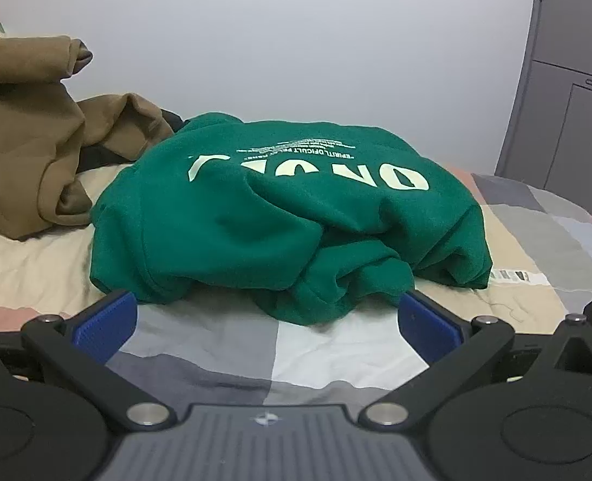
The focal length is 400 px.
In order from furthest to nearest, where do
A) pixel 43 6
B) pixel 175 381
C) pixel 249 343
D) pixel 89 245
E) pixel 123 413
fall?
pixel 43 6, pixel 89 245, pixel 249 343, pixel 175 381, pixel 123 413

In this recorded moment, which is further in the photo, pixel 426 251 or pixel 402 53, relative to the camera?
pixel 402 53

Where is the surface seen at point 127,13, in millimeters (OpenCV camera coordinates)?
(-703, -950, 1391)

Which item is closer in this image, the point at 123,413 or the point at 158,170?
the point at 123,413

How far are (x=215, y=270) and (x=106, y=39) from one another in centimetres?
158.4

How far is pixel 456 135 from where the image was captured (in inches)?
70.17

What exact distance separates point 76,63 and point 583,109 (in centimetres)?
165.0

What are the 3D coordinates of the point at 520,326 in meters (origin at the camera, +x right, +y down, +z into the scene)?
(0.264, 0.105, 0.415)

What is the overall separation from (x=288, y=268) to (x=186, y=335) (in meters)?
0.11

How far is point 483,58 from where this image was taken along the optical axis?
1.59 meters

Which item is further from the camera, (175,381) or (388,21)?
(388,21)

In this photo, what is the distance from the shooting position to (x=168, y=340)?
13.17 inches

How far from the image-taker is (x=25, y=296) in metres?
0.33

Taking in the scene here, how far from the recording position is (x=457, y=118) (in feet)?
5.70

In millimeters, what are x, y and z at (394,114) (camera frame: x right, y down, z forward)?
(451, -561, 1721)

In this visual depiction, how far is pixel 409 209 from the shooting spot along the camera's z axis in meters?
0.43

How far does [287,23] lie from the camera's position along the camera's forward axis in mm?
1493

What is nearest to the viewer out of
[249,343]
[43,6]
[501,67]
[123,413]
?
[123,413]

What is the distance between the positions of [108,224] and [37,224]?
0.13 metres

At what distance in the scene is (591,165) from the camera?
3.933ft

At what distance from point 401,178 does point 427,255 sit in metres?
0.15

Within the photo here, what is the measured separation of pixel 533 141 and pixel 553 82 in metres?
0.29

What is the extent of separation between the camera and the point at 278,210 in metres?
0.37
